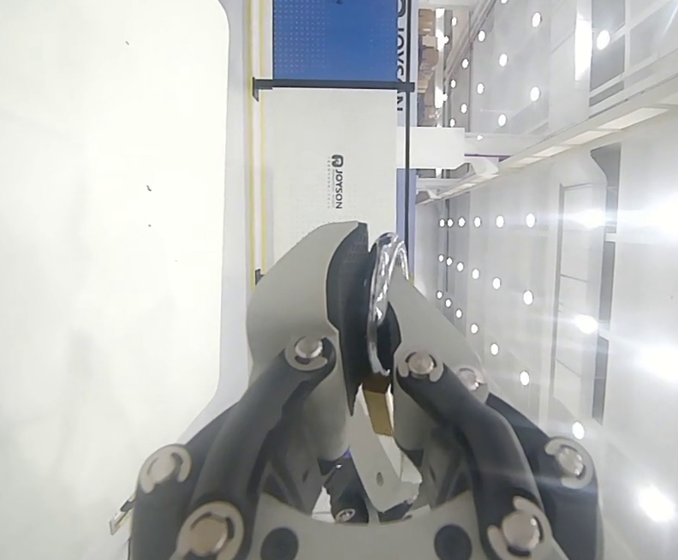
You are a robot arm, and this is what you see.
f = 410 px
Question: How much more remote from the camera is the spot at pixel [263, 223] than the spot at pixel [148, 151]? Reply in plain English.
Answer: Along the optical axis, the spot at pixel [263, 223] is offset behind the spot at pixel [148, 151] by 268 centimetres.

Question: If I'm looking through this camera, how far away is the spot at pixel [165, 70]? Reply in plain English.
Answer: The distance from the camera to the spot at pixel [165, 70] is 45 centimetres.

Question: Measure the straight-line distance from the spot at pixel [621, 302] to the spot at pixel [148, 151]. Reply in plain English.
Answer: Straight-line distance, the spot at pixel [621, 302] to the spot at pixel [148, 151]: 551 centimetres.

Question: Depth of the spot at pixel [312, 152] from the viewer? Reply in plain English.
Answer: From the viewpoint of this photo, the spot at pixel [312, 152] is 296 centimetres away.

Question: Guess how far the spot at pixel [621, 302] is from the lens. Reply in plain English.
Answer: The estimated depth of the spot at pixel [621, 302] from the camera is 459 centimetres.

Question: How far is the spot at pixel [458, 211] from me, looking through this camera? Reply in plain English.
Answer: The spot at pixel [458, 211] sits 889 centimetres from the camera.

